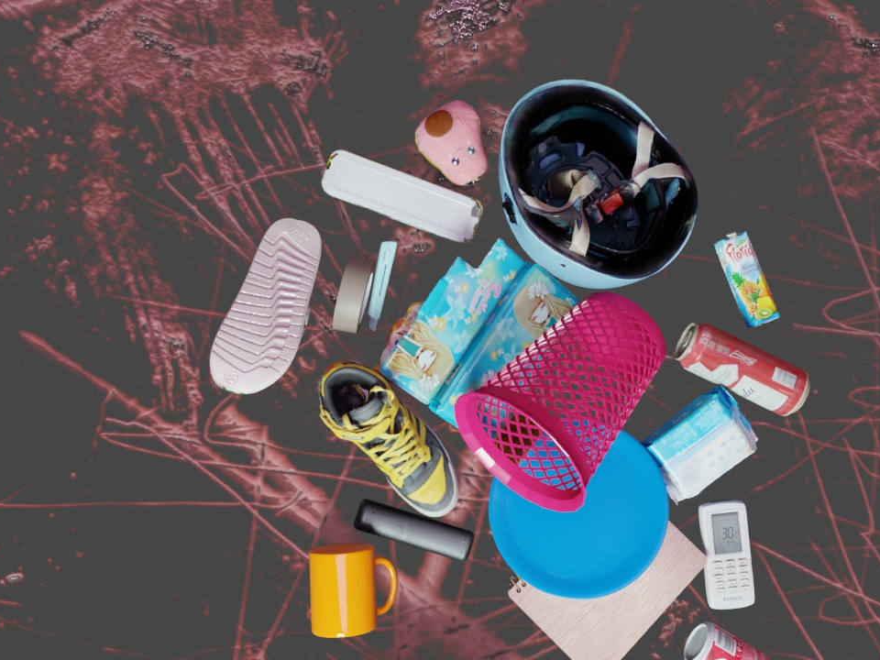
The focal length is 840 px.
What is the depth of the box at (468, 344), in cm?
105.2
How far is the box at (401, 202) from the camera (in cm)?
109.5
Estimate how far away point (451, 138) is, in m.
1.069
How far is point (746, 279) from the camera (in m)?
1.106
